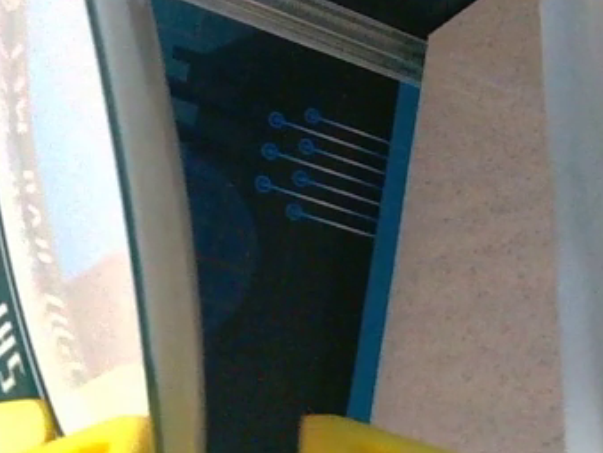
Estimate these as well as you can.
Is the point at (56, 366) in front of the point at (479, 429), as seen from the camera? Return a boolean.
=> True
camera distance: the point at (66, 414) less than the point at (258, 247)? Return a boolean.
=> True
Report the point-to-point distance between the point at (225, 79) and the point at (56, 366).
=> Around 58.3 centimeters
How far away from the viewer does the point at (586, 187) sit?
=> Around 23.3 centimeters
What is the direct line distance between the point at (258, 247) and the point at (66, 414)?
=> Around 53.9 centimeters
the camera and the point at (225, 79) less than 30 centimeters apart? Return a boolean.
=> False
What's the distance from my viewpoint to the point at (602, 251)?
=> Around 22.4 centimeters
